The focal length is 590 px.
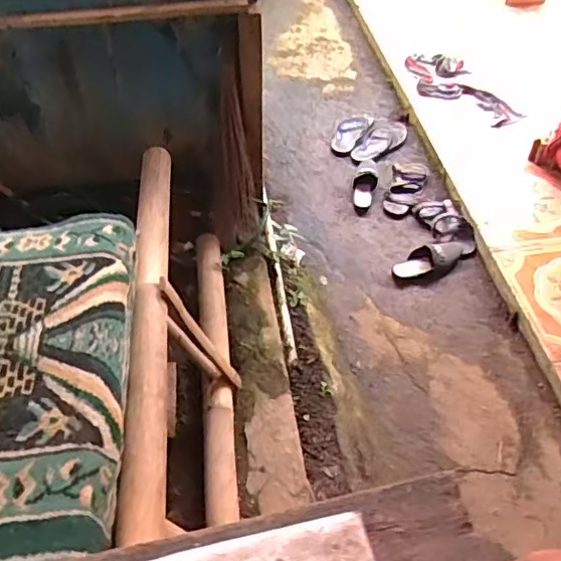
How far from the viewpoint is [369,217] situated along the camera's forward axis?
1949 mm

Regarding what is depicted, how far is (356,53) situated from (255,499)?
6.413 feet

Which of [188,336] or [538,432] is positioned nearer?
[188,336]

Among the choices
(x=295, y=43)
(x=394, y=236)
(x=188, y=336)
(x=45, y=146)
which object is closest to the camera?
(x=188, y=336)

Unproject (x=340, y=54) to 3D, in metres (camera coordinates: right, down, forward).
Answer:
(0.255, -0.961, 2.494)

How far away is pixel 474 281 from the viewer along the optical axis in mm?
1736

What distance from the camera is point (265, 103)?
90.75 inches

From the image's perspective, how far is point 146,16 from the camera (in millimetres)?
1366

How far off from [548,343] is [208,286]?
92.5 centimetres

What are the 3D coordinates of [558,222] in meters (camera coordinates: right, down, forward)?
(0.884, -0.184, 1.863)

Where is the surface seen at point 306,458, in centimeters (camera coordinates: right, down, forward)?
(5.8, 40.0, 131.5)

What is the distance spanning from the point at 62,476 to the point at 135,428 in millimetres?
174

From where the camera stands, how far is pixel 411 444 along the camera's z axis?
143.4cm

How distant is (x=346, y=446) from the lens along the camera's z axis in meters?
1.35

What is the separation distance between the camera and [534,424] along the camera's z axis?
4.756 ft

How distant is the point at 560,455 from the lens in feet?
4.58

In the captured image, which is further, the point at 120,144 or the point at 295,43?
the point at 295,43

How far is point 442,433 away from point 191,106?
3.515 feet

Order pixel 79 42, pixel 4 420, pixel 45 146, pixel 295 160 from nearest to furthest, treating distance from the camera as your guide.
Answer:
pixel 4 420 < pixel 79 42 < pixel 45 146 < pixel 295 160

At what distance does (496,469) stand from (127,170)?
4.123ft

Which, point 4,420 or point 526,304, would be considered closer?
point 4,420

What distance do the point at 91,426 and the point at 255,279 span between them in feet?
2.76

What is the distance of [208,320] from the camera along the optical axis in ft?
4.75
